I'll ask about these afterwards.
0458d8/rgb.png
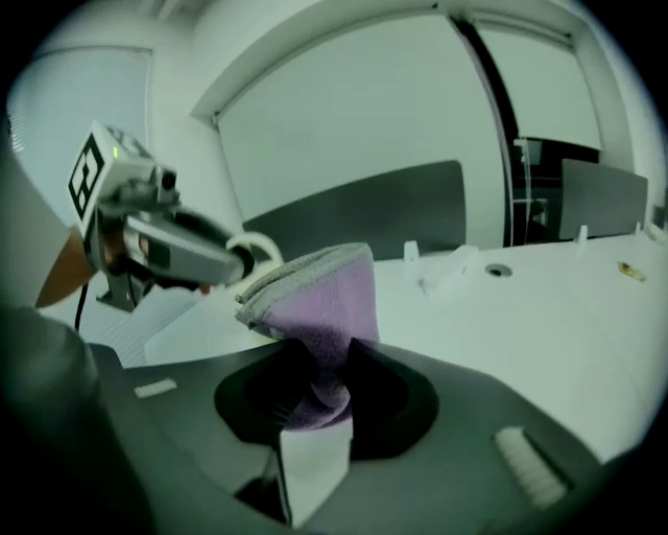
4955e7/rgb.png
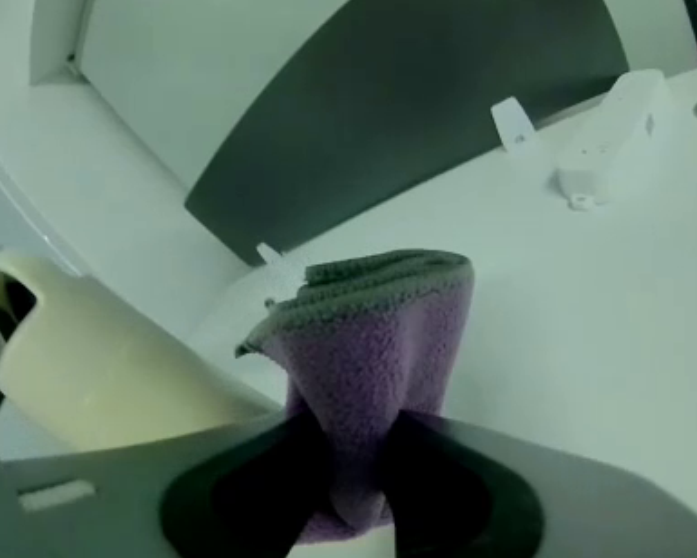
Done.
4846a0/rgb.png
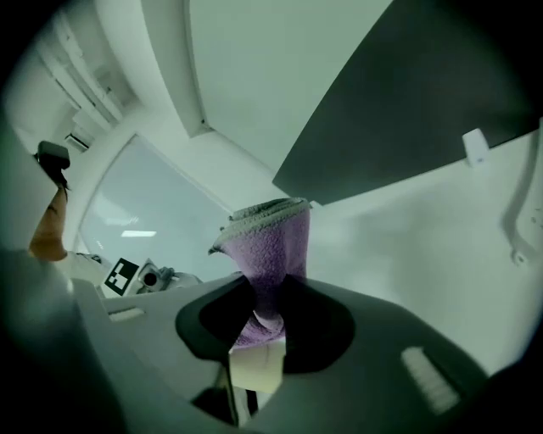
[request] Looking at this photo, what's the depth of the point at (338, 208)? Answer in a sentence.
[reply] From where the picture was taken, the point at (338, 208) is about 43.0 centimetres away.
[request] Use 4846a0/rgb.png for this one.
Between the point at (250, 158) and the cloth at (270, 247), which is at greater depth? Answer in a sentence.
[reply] Of the two, the point at (250, 158) and the cloth at (270, 247), the farther is the point at (250, 158).
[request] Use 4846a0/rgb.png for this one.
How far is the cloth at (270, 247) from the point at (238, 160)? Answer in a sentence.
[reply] The distance of the cloth at (270, 247) from the point at (238, 160) is about 98.2 centimetres.
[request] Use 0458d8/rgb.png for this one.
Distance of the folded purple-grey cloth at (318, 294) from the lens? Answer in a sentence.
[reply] The camera is separated from the folded purple-grey cloth at (318, 294) by 8.7 centimetres.
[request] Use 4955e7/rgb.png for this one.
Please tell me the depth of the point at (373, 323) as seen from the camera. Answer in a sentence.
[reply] The point at (373, 323) lies at roughly 8.3 centimetres from the camera.
